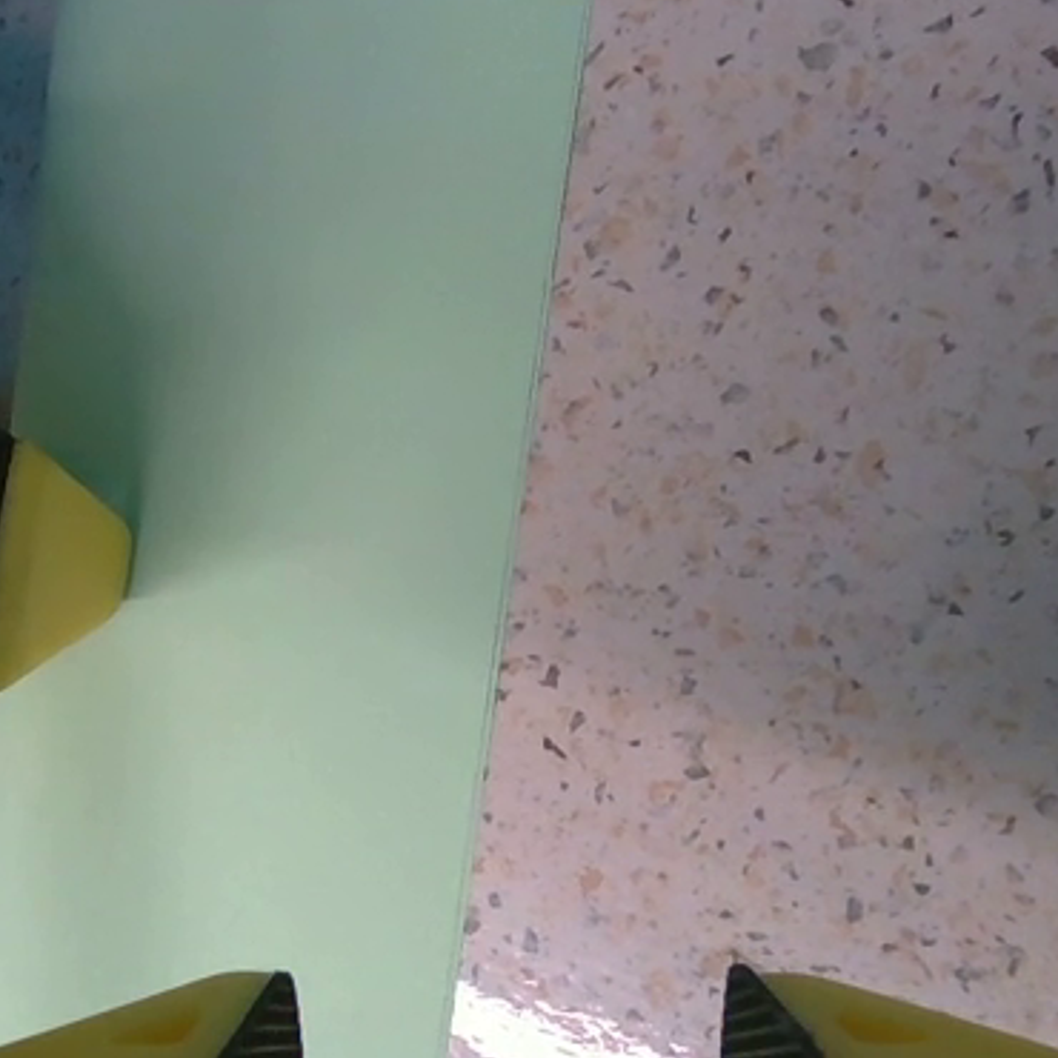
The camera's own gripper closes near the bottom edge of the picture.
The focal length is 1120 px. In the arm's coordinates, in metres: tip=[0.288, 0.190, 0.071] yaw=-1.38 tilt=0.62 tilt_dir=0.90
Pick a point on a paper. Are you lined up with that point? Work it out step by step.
Paper: at (304, 170)
Where the gripper would land if it went straight down: (710, 865)
Offset right in the picture: about -0.061 m
Offset up in the picture: about 0.104 m
Picture right, in the arm's axes = (cos(yaw), sin(yaw)) = (cos(-1.38), sin(-1.38)) = (0.190, -0.982)
Picture up, in the arm's axes = (-sin(yaw), cos(yaw)) = (0.982, 0.190)
Move = offset right * picture right + offset up * picture up = -0.061 * (0.190, -0.982) + 0.104 * (0.982, 0.190) = (0.091, 0.080) m
New position = tip + move = (0.288, 0.190) + (0.091, 0.080) = (0.379, 0.270) m
Length of the move = sqrt(0.091^2 + 0.080^2) = 0.121 m
Lined up (within 0.02 m)? 0.121 >= 0.02, so no
